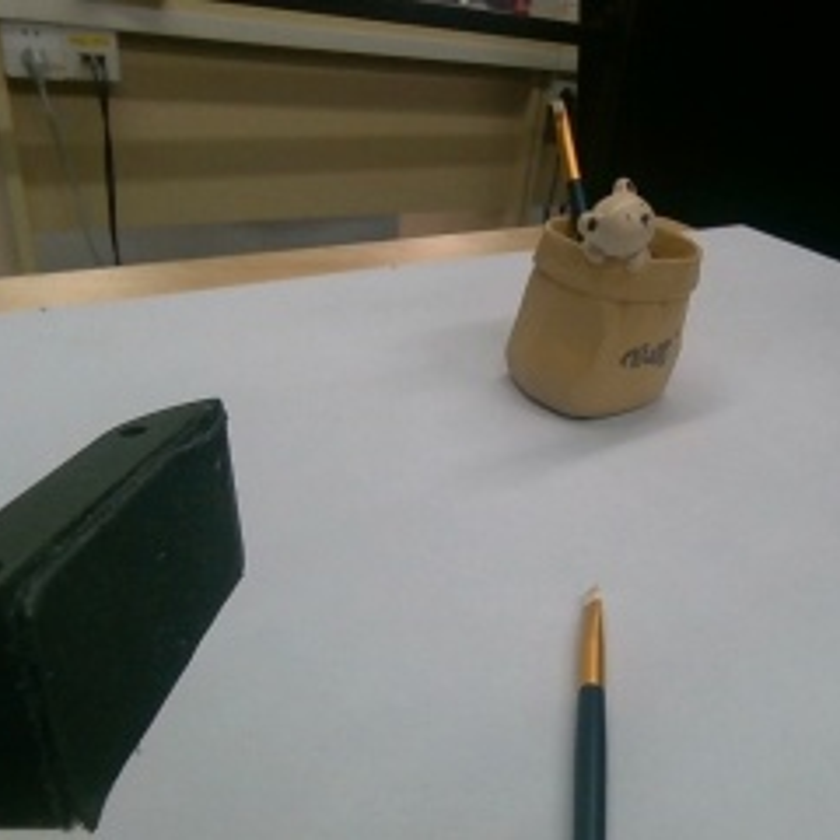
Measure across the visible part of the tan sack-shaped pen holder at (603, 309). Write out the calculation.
Physical span ≈ 7.5 cm
Edge pixels: (524, 294), (680, 333)
Span in pixels = √((680 - 524)² + (333 - 294)²) = 161 px
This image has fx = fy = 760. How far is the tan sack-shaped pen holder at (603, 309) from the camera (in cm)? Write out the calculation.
Distance from the camera = focal length · physical span / span in pixels = 760 · 7.5 / 161 = 35.4 cm
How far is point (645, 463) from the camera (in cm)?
32.9
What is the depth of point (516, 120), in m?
1.93
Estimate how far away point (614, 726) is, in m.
0.21
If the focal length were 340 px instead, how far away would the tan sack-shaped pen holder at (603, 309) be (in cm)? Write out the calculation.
Distance from the camera = focal length · physical span / span in pixels = 340 · 7.5 / 161 = 15.8 cm
